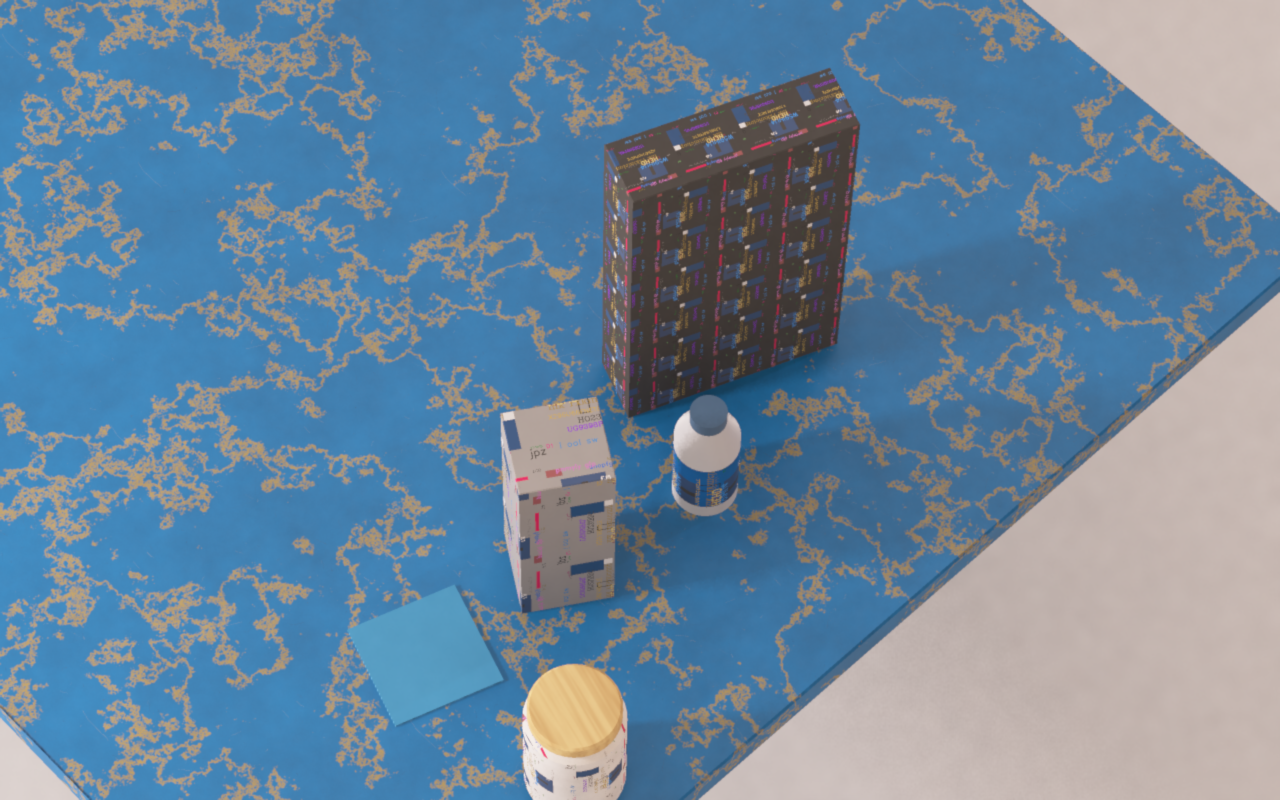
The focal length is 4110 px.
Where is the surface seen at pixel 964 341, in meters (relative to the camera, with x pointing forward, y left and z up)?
(3.405, -0.269, 0.048)

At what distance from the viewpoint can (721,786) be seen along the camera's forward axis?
3.941 meters

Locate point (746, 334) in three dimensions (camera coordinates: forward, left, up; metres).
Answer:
(3.325, -0.086, 0.053)

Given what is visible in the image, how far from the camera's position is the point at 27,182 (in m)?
3.472

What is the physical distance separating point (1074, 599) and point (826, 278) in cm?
84.9

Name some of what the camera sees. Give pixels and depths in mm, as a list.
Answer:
- bottle [706,457]: 3242 mm
- box [559,504]: 3129 mm

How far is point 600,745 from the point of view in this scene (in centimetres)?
308.4

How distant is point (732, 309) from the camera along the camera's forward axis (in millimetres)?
3281

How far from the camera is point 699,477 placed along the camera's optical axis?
3.265 meters

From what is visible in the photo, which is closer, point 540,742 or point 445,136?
point 540,742

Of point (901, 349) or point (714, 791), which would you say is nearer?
point (901, 349)

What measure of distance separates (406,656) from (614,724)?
0.235 m

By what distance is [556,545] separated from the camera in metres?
3.185

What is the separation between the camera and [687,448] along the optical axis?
3245 mm

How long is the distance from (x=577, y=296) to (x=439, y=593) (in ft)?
0.984

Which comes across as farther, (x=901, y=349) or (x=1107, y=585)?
(x=1107, y=585)

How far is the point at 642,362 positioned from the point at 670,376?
4.6 centimetres

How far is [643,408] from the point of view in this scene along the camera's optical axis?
336.0 centimetres
